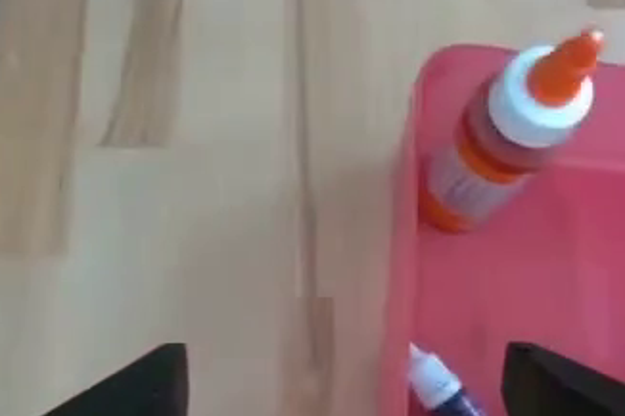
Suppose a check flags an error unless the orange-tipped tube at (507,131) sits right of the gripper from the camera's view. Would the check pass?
Yes.
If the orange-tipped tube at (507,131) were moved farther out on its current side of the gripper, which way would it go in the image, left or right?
Right.
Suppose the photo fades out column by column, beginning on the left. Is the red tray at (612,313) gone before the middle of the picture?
No.
